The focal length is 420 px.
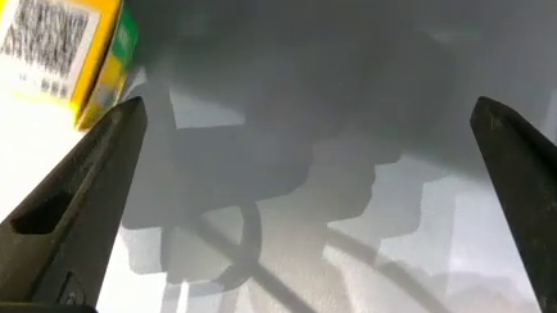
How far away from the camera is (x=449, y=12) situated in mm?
174

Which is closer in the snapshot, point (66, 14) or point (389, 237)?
point (66, 14)

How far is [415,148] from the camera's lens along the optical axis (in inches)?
6.96

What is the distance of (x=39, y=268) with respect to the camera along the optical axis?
68 millimetres

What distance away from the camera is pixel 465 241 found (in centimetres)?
18.7

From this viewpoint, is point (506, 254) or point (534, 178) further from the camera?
point (506, 254)

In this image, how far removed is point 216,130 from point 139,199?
0.037 metres

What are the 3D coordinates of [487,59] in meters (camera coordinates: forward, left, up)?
(0.181, -0.092, 0.043)

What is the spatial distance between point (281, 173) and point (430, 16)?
3.62 inches

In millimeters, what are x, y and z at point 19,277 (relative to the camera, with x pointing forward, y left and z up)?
(66, 41, -19)

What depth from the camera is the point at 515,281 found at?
195mm

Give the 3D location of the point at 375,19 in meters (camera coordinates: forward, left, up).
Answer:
(0.166, -0.040, 0.056)

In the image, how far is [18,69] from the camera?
9.4cm

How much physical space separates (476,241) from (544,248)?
10.3 centimetres

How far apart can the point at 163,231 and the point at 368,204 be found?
82 millimetres

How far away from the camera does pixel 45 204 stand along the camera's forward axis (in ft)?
0.267

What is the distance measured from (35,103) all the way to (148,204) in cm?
6.3

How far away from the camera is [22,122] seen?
0.136m

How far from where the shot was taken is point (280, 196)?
0.163 meters

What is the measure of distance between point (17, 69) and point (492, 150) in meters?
0.121

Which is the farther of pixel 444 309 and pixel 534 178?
pixel 444 309
